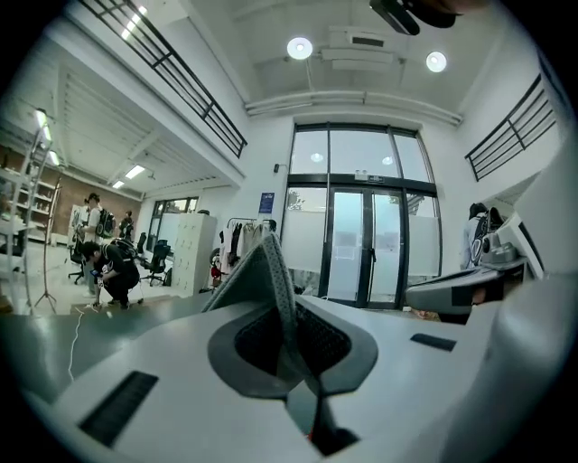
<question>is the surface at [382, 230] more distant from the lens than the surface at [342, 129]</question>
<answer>No</answer>
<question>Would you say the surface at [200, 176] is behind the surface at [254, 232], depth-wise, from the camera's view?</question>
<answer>Yes</answer>
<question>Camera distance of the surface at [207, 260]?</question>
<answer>Roughly 2.67 m</answer>
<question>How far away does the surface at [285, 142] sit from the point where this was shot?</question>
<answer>Roughly 2.89 m</answer>
